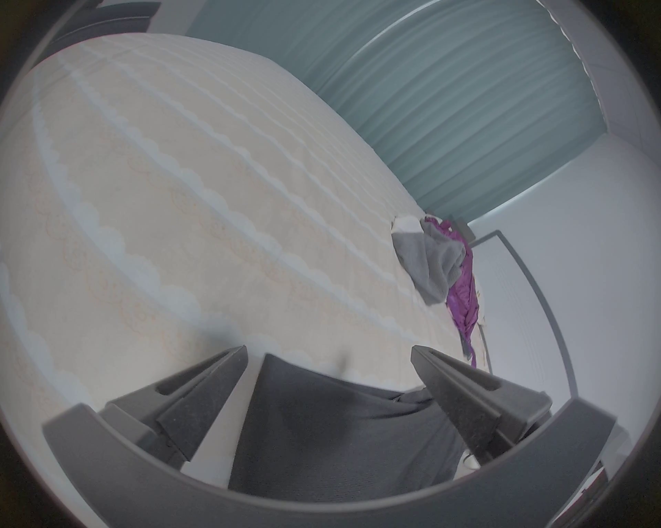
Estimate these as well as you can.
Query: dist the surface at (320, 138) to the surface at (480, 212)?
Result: 67 inches
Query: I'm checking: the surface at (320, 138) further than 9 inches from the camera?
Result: yes
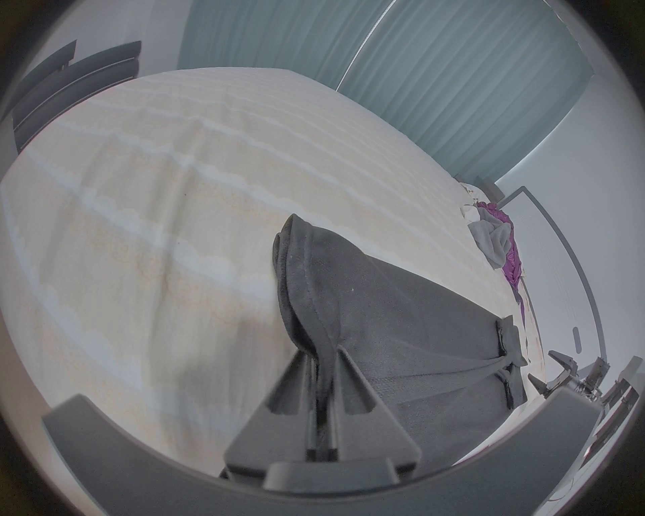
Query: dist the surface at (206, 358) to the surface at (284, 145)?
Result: 9 inches
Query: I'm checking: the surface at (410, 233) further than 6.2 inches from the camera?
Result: yes
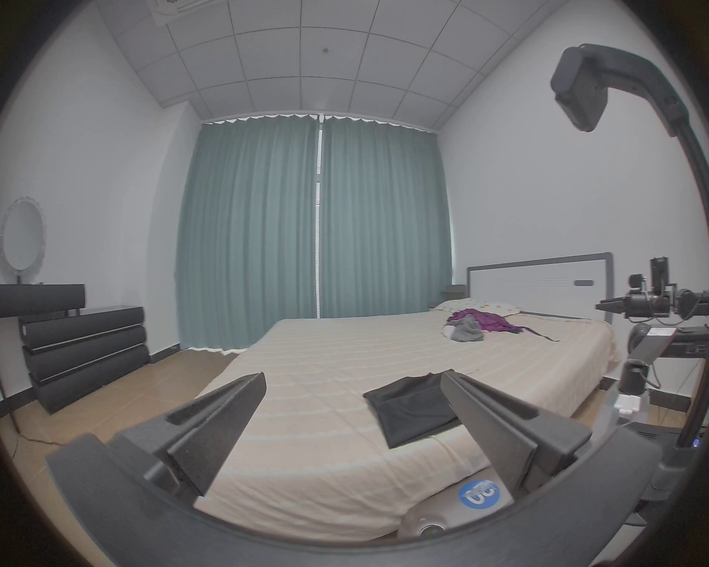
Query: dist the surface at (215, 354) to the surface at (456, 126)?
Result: 151 inches
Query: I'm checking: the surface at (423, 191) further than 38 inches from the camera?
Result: yes
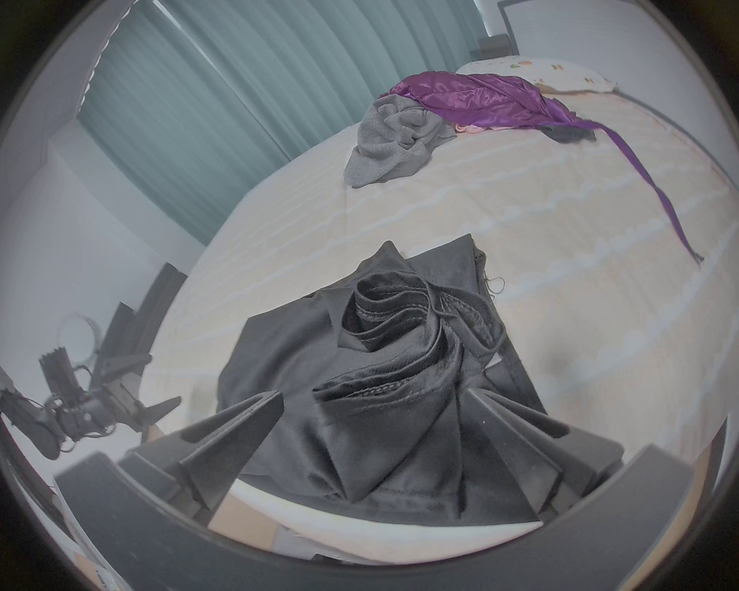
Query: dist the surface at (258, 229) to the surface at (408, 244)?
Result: 19 inches
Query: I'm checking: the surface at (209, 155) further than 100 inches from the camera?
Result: no
